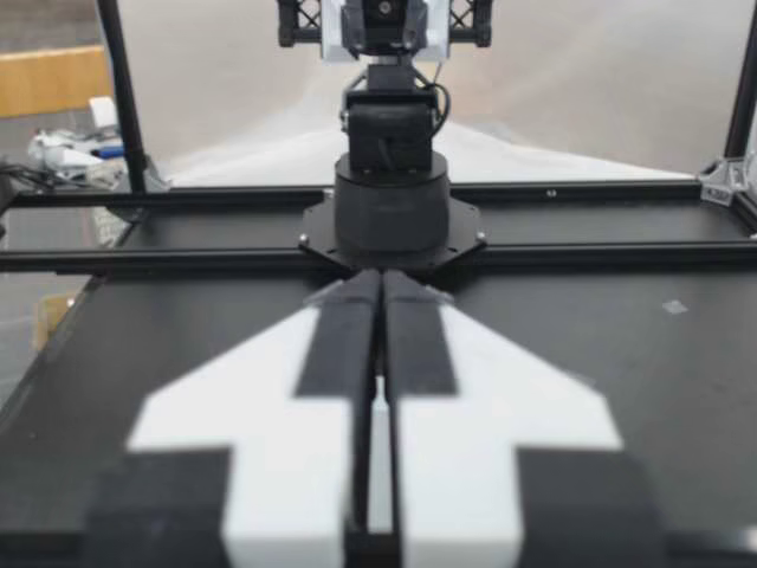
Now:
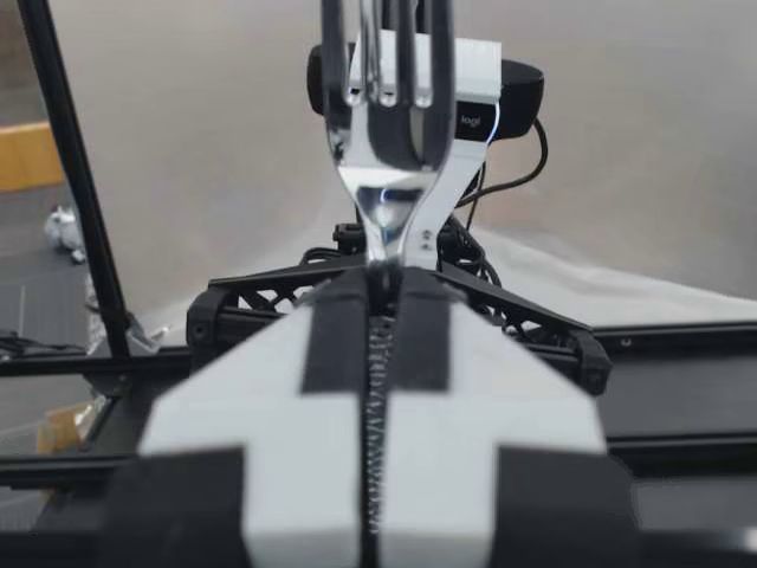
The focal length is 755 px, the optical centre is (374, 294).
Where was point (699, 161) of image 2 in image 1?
[619, 51]
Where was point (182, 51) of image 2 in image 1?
out of view
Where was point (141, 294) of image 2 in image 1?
[156, 141]
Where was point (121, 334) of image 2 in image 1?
[139, 172]
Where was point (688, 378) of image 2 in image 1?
[598, 216]
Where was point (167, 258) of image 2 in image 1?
[179, 112]
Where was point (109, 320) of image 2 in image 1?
[131, 159]
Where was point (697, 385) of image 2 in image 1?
[604, 221]
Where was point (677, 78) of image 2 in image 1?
out of view
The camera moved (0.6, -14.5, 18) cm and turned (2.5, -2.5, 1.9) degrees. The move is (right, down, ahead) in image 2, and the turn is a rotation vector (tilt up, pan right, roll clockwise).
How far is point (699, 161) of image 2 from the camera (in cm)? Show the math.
In image 1: (619, 51)
Lens distortion: small
Corrected for the turn = (619, 51) rotated by (-2.5, 2.5, -1.9) degrees = (645, 75)
Shift in y = 75 - 161 = -86 px
Pixels from centre = 75 - 294 = -219 px
Depth = (focal length · move down - pixels from centre · move ahead) / shift = (755 · (-14.5) - (-219) · 18) / (-86) = (-10947.5 - (-3942)) / (-86) = -7005.5 / (-86) = 81.5 cm
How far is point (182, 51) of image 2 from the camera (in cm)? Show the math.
In image 1: out of view, so can't triangulate
Depth by eye ≈ 72.0 cm
